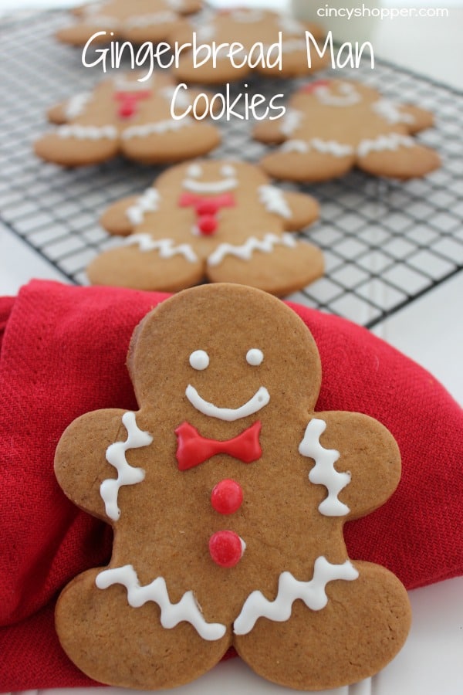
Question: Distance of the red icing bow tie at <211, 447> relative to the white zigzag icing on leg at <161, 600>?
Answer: About 3.9 centimeters

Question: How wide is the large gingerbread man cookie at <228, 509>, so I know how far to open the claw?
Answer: About 9.8 centimeters

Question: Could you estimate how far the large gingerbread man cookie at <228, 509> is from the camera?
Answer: About 26.1 centimeters

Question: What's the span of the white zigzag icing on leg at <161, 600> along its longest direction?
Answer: About 3.3 centimeters

